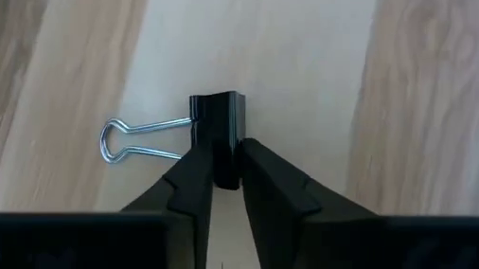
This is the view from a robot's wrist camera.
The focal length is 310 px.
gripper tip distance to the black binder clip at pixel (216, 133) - 1.2 cm
